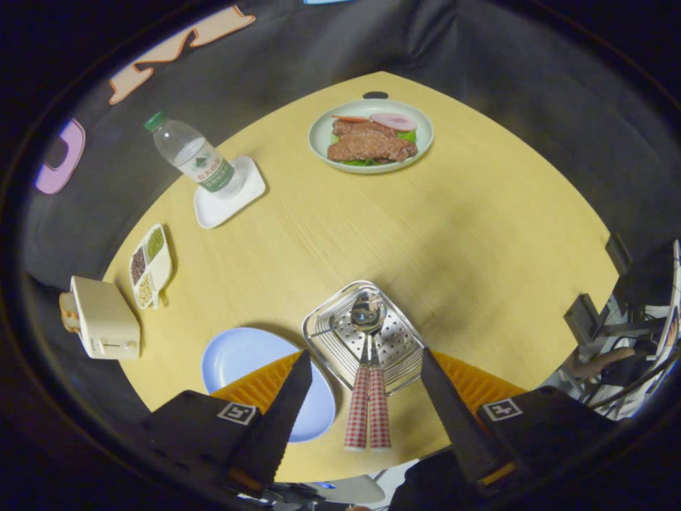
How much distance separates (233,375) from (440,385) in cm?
30.0

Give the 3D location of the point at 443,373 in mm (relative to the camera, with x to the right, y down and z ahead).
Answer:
(52, 71, 98)

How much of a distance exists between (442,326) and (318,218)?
23.3 cm

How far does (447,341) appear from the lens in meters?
0.235

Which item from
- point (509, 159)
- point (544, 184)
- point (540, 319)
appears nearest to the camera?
point (540, 319)

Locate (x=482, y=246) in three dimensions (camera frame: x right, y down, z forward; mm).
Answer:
(183, -15, 262)

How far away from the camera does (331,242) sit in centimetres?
31.3

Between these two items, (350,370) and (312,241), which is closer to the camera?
(350,370)

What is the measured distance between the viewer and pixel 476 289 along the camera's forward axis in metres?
0.247

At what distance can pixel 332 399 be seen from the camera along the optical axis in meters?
0.220

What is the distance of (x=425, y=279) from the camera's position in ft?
0.869

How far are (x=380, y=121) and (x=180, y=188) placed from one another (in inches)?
17.60

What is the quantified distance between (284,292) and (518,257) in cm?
32.2

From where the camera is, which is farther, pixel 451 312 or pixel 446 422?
pixel 451 312

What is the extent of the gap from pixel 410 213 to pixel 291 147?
0.264 metres

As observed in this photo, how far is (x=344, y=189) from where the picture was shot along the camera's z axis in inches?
13.26

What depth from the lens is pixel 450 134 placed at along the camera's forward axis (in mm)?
338

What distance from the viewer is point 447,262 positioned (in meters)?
0.266

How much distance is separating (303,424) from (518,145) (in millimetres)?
646

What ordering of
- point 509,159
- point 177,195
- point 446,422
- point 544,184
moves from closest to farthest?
point 446,422 < point 544,184 < point 509,159 < point 177,195

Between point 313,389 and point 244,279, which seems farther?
point 244,279

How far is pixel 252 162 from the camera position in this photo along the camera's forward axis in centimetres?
38.0

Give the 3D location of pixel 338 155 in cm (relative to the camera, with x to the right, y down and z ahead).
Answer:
(-0.8, -17.6, 32.9)
